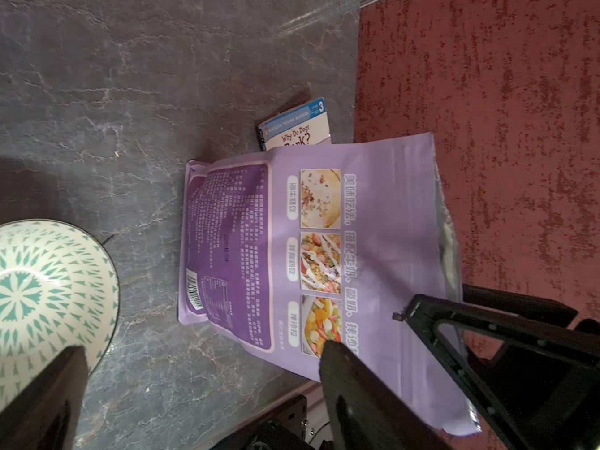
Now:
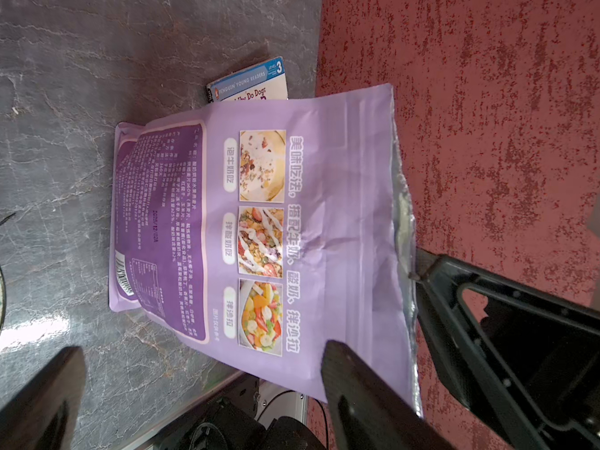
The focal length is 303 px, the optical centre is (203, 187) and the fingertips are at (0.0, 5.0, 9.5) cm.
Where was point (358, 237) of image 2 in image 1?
[408, 260]
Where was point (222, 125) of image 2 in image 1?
[284, 165]
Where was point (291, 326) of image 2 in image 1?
[350, 337]
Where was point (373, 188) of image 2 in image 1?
[419, 218]
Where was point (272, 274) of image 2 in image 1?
[332, 290]
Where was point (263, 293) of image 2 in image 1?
[323, 307]
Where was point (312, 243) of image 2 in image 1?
[367, 264]
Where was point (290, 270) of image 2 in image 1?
[348, 287]
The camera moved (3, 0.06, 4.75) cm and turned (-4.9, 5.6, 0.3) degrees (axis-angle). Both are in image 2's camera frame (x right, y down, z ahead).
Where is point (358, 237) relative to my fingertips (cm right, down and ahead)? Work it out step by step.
Same point in image 1: (408, 260)
Lens distortion: small
Without the rotation = (408, 260) rotated by (4.9, -5.6, -0.3) degrees = (365, 229)
Shift in y = 229 - 237 = -8 px, too small to triangulate
Depth by eye ≈ 15.7 cm
Right of the camera ≈ 8.1 cm
Down from the camera ≈ 2.4 cm
Offset = (right, down, depth) - fingertips = (8.1, 2.4, 15.7) - (0.0, 5.0, 9.5) = (8.1, -2.6, 6.2) cm
Between the fingers? no
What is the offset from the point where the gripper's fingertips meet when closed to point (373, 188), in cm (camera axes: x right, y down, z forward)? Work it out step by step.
Same point in image 1: (419, 218)
Lens distortion: small
Without the rotation = (419, 218) rotated by (4.9, -5.6, -0.3) degrees = (376, 190)
Shift in x = 376 - 373 = 3 px, too small to triangulate
Depth by eye ≈ 15.6 cm
Right of the camera = (x - centre x) * depth / focal length = (373 - 203) * 15.6 / 303 = 8.8 cm
Down from the camera = (y - centre y) * depth / focal length = (188 - 187) * 15.6 / 303 = 0.1 cm
Offset = (right, down, depth) - fingertips = (8.8, 0.1, 15.6) - (0.0, 5.0, 9.5) = (8.8, -4.9, 6.1) cm
Between the fingers? no
